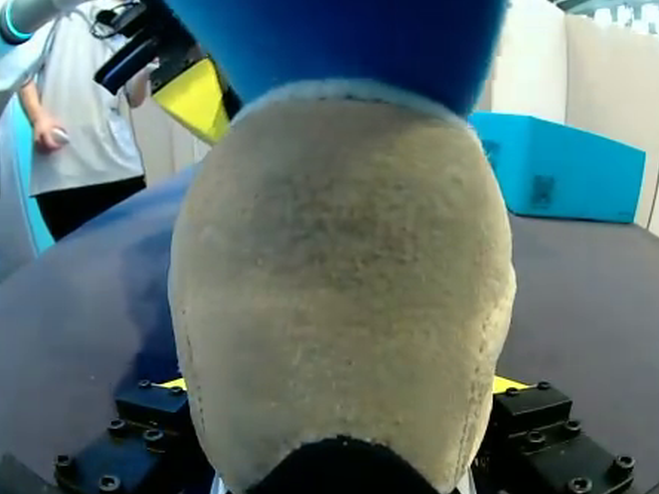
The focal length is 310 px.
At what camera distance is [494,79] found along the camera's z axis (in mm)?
1372

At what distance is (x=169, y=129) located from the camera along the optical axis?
1.809 meters

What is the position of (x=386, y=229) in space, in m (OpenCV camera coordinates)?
(0.009, -0.003, 0.048)

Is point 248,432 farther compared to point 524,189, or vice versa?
point 524,189

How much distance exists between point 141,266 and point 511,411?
0.293 m

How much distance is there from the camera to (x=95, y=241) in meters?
0.312

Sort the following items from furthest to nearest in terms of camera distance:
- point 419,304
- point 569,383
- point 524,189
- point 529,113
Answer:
1. point 529,113
2. point 524,189
3. point 569,383
4. point 419,304

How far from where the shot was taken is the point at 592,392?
4.33 inches

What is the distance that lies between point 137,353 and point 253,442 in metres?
0.145

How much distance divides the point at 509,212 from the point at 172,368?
0.432 m

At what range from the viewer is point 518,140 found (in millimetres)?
356

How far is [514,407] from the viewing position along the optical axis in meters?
0.064

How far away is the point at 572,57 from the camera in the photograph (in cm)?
136.0

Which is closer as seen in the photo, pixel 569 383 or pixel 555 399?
pixel 555 399

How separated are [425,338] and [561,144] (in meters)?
0.441

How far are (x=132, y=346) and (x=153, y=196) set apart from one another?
1.362 feet

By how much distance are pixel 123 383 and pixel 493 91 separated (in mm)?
1873

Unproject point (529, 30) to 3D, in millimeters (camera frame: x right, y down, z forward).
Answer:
(1182, -1335, 1263)

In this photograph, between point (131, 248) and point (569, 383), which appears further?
point (131, 248)

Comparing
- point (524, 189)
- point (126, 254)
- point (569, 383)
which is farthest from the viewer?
point (524, 189)

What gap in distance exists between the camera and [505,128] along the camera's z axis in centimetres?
38.8

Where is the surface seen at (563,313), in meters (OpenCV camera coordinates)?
(0.168, 0.047, 0.176)

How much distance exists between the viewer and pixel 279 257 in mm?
50
